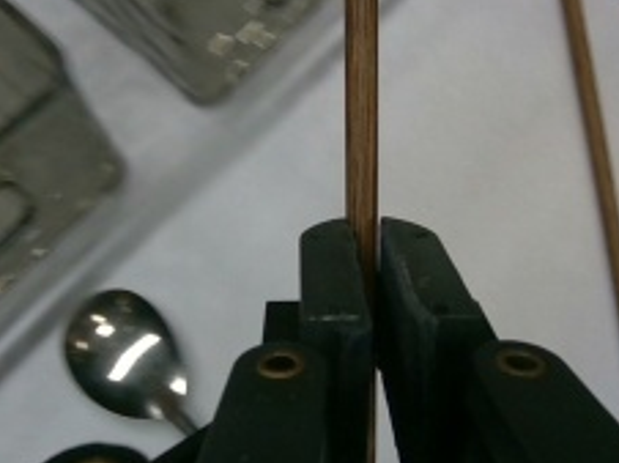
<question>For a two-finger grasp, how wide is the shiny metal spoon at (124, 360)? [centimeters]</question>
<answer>Roughly 3.5 centimetres.</answer>
